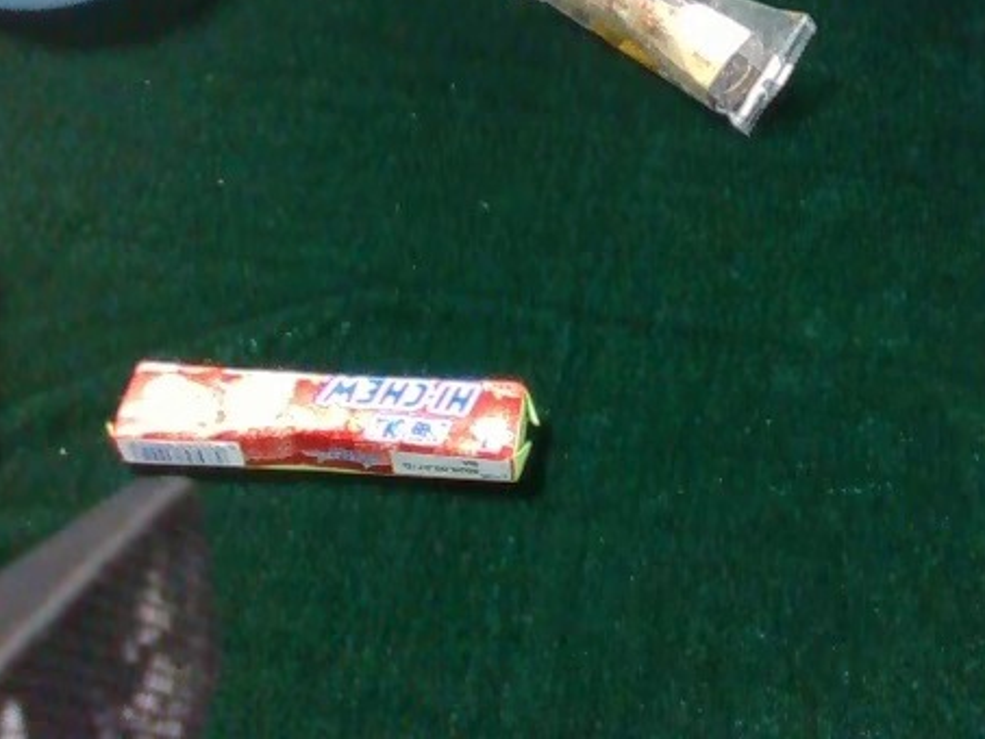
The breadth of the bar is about 30 mm.
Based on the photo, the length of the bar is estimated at 130 mm.
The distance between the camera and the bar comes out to 418 mm.
